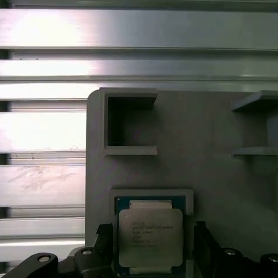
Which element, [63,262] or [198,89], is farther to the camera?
[198,89]

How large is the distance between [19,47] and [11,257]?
0.159 meters

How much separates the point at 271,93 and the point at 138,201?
107 millimetres

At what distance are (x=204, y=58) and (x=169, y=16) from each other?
43 millimetres

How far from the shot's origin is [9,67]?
175 millimetres

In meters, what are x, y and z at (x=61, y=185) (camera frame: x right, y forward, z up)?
(-0.058, 0.172, -0.035)

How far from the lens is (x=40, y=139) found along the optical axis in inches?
6.82

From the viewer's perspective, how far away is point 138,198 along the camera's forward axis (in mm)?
155

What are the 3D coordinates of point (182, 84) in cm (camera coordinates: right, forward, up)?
(3.4, 18.0, 4.3)

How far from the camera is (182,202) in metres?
0.156

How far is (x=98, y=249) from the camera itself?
0.379 ft

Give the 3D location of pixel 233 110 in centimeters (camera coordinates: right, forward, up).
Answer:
(7.0, 17.1, 2.1)

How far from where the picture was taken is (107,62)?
17.9cm

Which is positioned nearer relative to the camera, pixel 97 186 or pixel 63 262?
pixel 63 262

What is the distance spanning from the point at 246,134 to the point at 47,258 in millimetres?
152

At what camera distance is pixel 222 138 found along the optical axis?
0.171 metres

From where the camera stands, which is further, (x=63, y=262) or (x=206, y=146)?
(x=206, y=146)

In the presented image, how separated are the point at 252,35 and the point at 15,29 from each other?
0.187 m

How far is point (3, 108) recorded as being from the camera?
0.576 feet

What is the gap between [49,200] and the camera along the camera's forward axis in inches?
6.74

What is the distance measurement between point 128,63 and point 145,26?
0.106 feet
